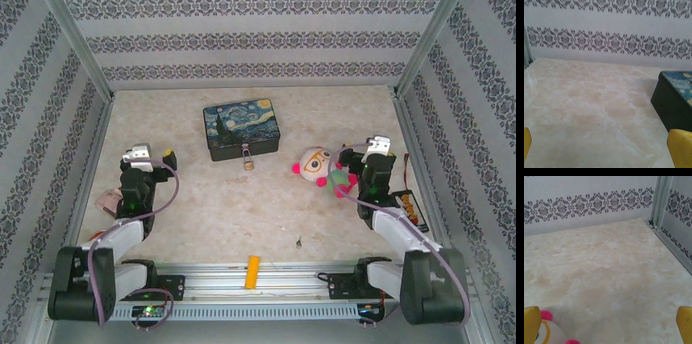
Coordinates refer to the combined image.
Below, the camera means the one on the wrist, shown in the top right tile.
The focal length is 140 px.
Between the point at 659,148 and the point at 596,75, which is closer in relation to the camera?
the point at 659,148

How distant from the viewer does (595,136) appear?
0.264 metres

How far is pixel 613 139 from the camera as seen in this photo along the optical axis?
10.34 inches

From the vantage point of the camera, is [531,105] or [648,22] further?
[648,22]

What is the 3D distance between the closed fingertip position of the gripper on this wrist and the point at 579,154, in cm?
16.8

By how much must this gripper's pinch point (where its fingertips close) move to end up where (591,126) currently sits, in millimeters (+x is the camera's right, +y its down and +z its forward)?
(-28, 52, 187)

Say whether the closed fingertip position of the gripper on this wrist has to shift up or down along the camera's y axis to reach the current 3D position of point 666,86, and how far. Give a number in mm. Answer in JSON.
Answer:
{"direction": "up", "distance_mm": 30}

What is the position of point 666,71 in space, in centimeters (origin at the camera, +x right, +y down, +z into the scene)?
(13.5, -2.8, 32.6)

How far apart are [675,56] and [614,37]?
0.232 metres

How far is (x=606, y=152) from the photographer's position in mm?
240

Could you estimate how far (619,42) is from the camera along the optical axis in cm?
48.8

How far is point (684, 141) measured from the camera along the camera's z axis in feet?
0.263

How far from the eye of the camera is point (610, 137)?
265 millimetres

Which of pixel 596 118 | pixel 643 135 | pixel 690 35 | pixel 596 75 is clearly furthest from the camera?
pixel 690 35

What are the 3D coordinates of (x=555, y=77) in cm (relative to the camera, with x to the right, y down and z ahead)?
(-15.9, -2.0, 40.8)

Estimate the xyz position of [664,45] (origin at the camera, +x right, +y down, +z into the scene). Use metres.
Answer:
(0.198, -0.134, 0.494)

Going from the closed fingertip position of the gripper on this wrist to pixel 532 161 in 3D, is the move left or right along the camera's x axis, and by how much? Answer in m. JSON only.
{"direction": "left", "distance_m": 0.116}

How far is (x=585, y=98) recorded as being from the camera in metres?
0.347

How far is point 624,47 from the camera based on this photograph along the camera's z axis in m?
0.498

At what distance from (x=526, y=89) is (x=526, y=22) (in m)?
0.254

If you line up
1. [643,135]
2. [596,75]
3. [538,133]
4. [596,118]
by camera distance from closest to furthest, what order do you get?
1. [538,133]
2. [643,135]
3. [596,118]
4. [596,75]

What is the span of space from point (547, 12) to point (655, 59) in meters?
0.409

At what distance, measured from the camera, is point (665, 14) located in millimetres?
438

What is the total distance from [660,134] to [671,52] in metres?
0.333

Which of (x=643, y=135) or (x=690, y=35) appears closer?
(x=643, y=135)

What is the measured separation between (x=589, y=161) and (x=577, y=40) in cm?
39.3

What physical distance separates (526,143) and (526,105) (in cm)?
26.1
